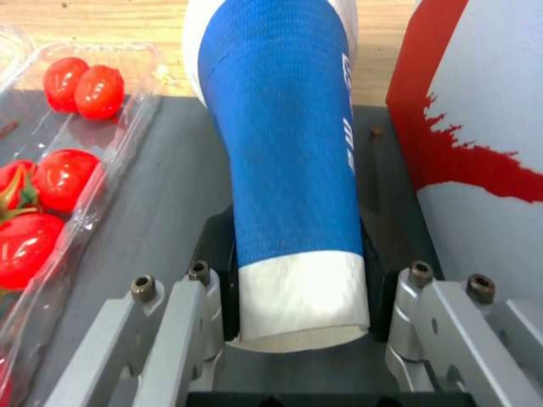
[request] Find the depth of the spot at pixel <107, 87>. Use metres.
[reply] Around 0.195 m
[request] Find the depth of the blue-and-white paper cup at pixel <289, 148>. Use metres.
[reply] Around 0.089 m
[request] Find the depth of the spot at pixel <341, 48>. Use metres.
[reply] Around 0.108 m
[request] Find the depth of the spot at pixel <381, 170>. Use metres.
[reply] Around 0.182 m
